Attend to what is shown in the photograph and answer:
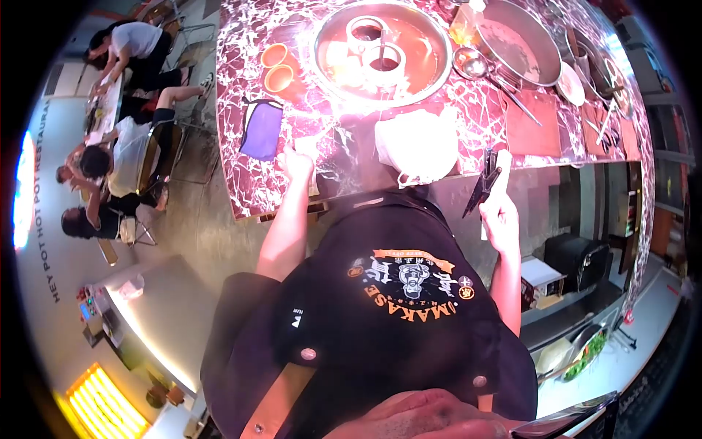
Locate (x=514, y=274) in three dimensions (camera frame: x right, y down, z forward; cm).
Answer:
(29.9, 9.6, 34.6)

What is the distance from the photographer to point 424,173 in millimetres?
431

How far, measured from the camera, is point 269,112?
58.9 centimetres

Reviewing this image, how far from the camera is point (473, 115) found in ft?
1.776

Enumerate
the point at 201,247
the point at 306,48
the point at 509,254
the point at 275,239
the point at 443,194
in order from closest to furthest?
the point at 509,254, the point at 275,239, the point at 306,48, the point at 443,194, the point at 201,247

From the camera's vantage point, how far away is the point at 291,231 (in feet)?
1.461

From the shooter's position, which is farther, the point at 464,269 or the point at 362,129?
the point at 362,129

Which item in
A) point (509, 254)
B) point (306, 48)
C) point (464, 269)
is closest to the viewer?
point (464, 269)

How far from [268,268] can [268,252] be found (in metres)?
0.034

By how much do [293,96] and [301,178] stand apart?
272 millimetres

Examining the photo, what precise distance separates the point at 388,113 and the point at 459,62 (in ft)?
0.929

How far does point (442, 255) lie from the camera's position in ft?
1.038

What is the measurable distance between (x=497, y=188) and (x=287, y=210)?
0.417m

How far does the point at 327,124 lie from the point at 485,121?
469 millimetres

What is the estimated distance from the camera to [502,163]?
29.3 centimetres

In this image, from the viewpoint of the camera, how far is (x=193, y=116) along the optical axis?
1328mm

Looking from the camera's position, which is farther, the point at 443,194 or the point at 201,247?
the point at 201,247

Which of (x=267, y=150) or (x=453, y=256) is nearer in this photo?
(x=453, y=256)

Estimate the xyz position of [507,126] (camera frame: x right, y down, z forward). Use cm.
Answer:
(45.4, -29.7, 52.4)

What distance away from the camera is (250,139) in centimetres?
61.0

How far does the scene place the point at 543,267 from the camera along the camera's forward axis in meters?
1.164

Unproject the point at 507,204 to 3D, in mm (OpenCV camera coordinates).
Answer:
(262, -35, 331)

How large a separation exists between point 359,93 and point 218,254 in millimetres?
1554
